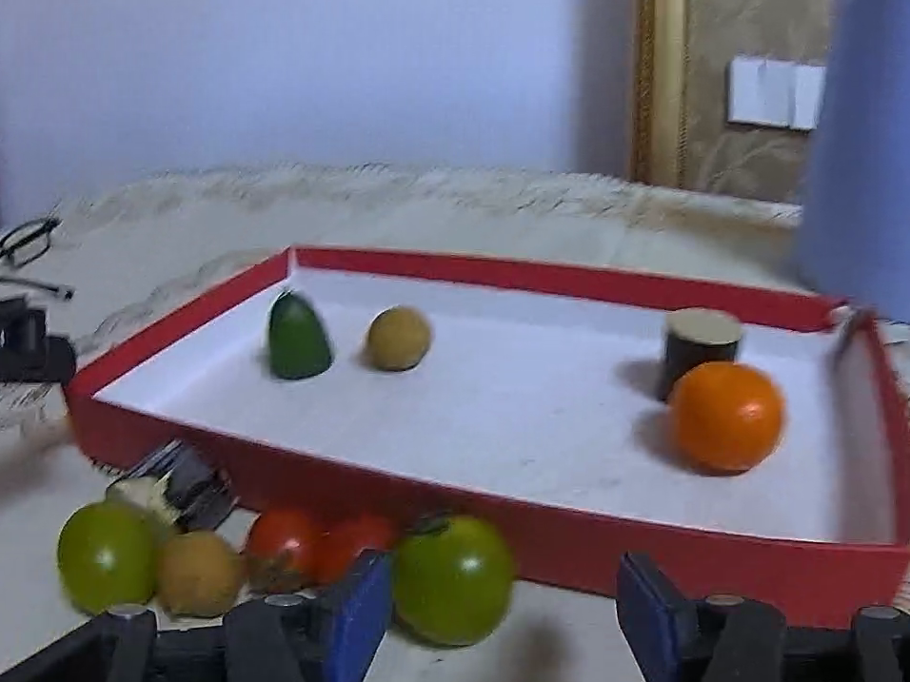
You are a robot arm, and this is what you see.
When passing the green avocado-shaped fruit seen at (298, 336) over to the green tomato seen at (454, 579), does the object travel rightward in the photo?
Yes
Splitting the image down the middle, would the right piece hold more or less of the green avocado-shaped fruit seen at (298, 336) than the left piece?
Less
For a grab at the centre of this view, which way would the grab be too far relative to the orange seen at (725, 418), right or left?
Left
Should a gripper that must stay clear of the orange seen at (725, 418) avoid moving right from the green tomato seen at (454, 579), as seen by the camera?
Yes
If y grows downward from the top of the photo, does the green tomato seen at (454, 579) have a smaller y than the green avocado-shaped fruit seen at (298, 336)?
No
If you guide a person sharing the camera's view toward the red-walled white tray seen at (779, 571) by clock directions, with 12 straight ahead, is it closer to 9 o'clock or 3 o'clock?
3 o'clock
